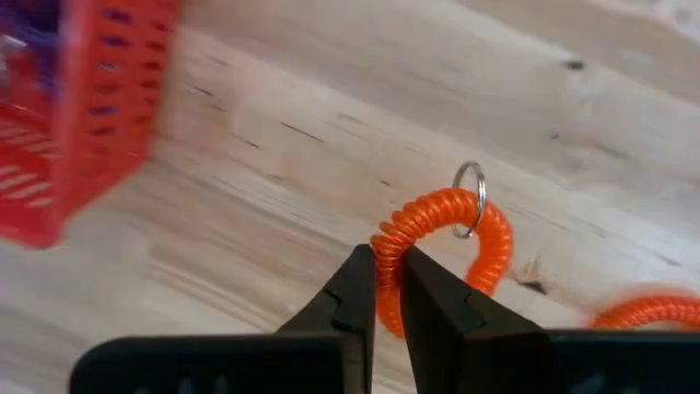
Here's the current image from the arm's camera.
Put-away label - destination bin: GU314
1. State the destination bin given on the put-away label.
GU314
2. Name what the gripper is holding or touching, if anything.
An orange coiled loop
3. how far away is the spot at (463, 36) from the camera in this shot
Use a full sentence.
From the lens, the spot at (463, 36) is about 14.1 centimetres away.
4. Determine whether the orange keychain at pixel (439, 246) is located at a distance greater than 10 centimetres from the camera. (Y/N)
Y
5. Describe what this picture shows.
A black gripper is at an orange coiled loop with a metal ring above a light wooden surface, with a red plastic basket at the upper left and another orange coil at the right edge.
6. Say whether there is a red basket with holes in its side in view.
Yes, there is.
